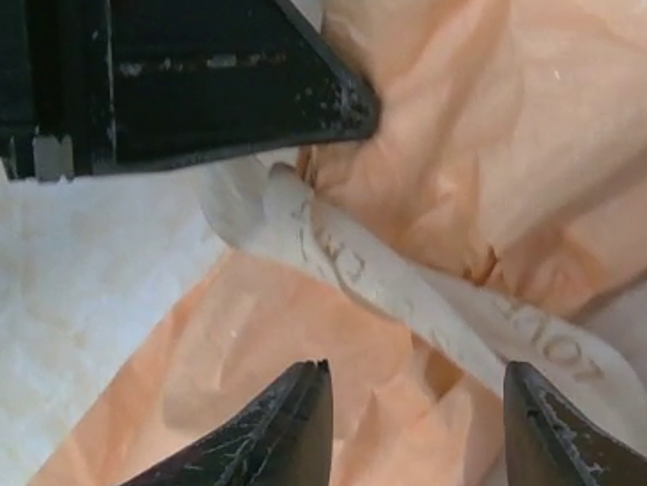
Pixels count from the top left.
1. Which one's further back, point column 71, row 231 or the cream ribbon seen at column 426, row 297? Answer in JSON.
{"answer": "point column 71, row 231"}
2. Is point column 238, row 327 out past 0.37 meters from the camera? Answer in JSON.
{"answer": false}
